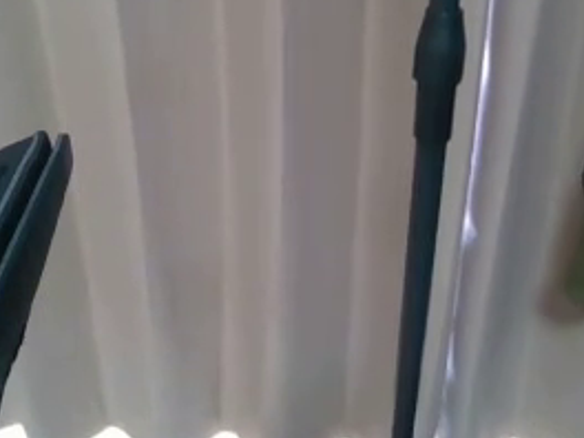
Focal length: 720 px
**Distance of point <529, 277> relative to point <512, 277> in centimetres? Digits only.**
2.3

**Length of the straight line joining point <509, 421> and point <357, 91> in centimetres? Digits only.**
51.1

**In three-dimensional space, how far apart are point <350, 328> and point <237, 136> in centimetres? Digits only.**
29.5

